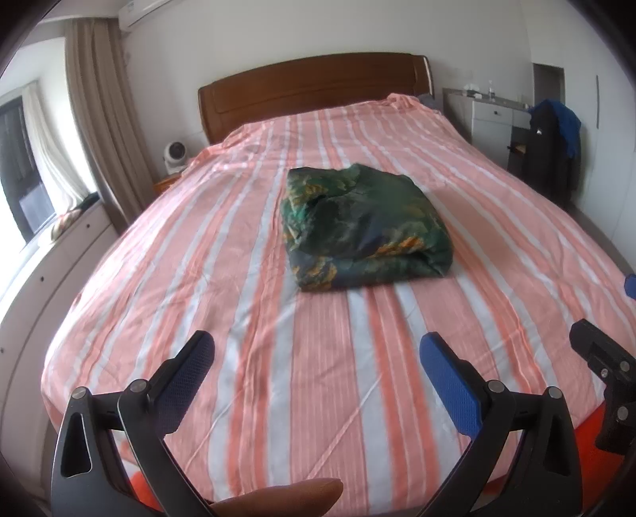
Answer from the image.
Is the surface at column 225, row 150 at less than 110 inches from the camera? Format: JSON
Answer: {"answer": true}
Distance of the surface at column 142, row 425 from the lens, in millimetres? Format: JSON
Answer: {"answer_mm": 44}
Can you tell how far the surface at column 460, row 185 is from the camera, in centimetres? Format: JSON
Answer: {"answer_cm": 61.1}
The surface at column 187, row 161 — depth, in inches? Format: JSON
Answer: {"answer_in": 69.6}
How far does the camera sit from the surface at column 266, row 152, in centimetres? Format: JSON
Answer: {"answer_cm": 119.9}
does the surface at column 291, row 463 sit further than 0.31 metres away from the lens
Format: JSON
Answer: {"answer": false}
